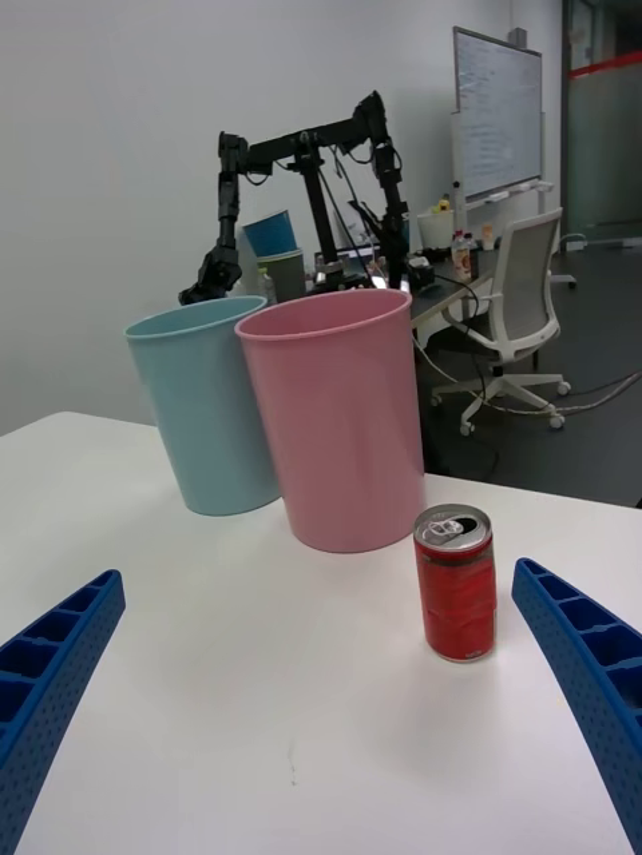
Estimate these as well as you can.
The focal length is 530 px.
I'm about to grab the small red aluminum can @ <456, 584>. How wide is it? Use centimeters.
Something like 5.1 cm.
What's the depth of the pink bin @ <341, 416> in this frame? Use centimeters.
It's roughly 44.5 cm from the lens.
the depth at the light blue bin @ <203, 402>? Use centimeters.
The light blue bin @ <203, 402> sits about 55.0 cm away.
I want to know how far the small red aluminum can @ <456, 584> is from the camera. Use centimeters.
Maybe 34.0 cm.
